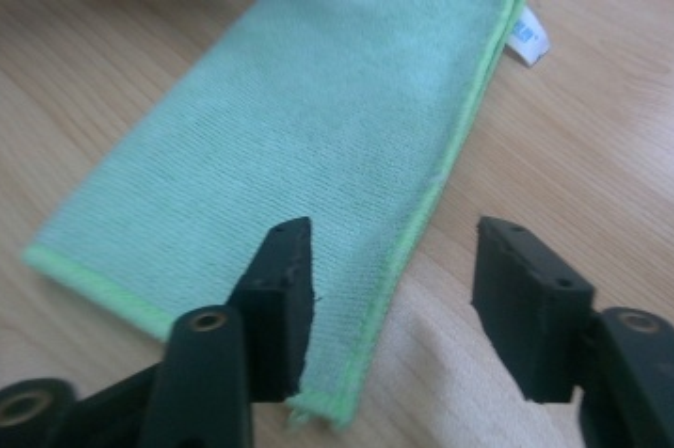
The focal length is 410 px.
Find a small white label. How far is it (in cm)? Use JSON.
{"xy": [528, 34], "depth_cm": 20.8}
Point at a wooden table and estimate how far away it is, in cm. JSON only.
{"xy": [639, 160], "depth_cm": 17.7}
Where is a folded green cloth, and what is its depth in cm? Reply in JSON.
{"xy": [281, 132], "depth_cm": 17.9}
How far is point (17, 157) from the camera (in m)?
0.170
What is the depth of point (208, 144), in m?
0.175
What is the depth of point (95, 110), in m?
0.183
